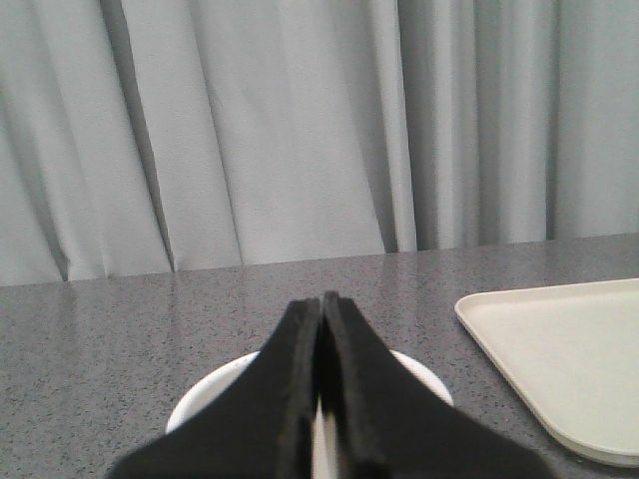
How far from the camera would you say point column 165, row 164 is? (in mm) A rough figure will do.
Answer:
About 595 mm
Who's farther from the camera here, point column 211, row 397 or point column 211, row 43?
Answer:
Point column 211, row 43
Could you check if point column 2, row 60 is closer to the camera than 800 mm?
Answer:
Yes
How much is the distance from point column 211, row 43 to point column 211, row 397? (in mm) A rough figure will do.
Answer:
About 482 mm
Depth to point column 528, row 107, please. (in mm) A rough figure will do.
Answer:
About 616 mm
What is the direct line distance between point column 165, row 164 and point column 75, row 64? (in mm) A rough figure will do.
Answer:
About 151 mm
